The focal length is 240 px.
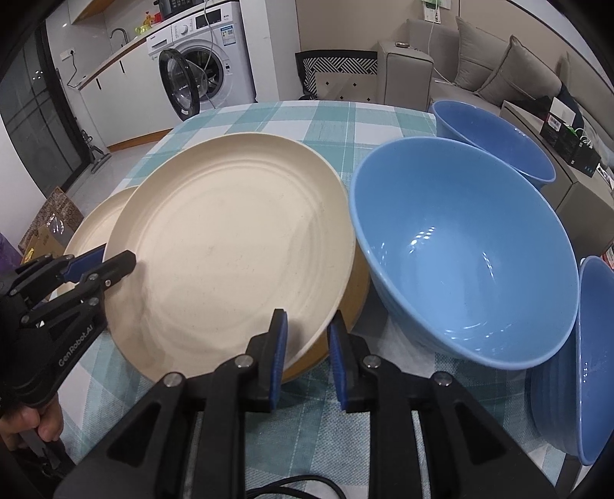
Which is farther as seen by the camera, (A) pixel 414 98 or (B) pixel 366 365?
(A) pixel 414 98

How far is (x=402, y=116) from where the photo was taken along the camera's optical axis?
1.177 feet

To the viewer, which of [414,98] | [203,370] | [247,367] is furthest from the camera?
[414,98]

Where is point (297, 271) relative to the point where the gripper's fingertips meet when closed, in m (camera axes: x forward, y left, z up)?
(0.017, 0.006, 0.027)

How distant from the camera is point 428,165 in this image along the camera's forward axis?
0.16m

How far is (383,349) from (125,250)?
22.6cm

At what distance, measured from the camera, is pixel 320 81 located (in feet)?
4.38

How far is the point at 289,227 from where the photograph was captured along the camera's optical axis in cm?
16.1

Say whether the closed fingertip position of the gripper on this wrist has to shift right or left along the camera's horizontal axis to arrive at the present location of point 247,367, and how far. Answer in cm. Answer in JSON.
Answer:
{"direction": "left", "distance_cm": 2.0}

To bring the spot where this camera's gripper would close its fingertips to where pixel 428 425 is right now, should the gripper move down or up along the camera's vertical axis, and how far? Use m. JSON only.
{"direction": "down", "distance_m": 0.017}

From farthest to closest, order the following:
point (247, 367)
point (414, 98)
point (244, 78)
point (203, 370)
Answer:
1. point (244, 78)
2. point (414, 98)
3. point (203, 370)
4. point (247, 367)

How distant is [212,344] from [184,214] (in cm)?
11.1

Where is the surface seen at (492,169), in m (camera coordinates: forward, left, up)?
(0.139, -0.155, 0.071)

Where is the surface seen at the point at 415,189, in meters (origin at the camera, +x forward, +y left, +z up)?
(0.163, -0.086, 0.051)

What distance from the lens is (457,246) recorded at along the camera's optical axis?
0.566ft

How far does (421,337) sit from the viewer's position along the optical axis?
0.297 ft

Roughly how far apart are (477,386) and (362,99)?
1.79m

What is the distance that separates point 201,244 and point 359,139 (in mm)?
267

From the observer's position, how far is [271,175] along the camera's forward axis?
6.96 inches

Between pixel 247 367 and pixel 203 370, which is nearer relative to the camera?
pixel 247 367

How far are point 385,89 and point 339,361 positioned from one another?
0.98 meters

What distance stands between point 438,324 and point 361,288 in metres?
0.07

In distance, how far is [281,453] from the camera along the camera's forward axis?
0.11 metres

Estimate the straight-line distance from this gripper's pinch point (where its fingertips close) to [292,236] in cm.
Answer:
5.7

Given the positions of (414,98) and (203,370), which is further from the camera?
(414,98)

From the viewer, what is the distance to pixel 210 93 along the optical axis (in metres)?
1.02

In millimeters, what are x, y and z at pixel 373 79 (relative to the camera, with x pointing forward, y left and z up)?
(1236, -474, 1207)
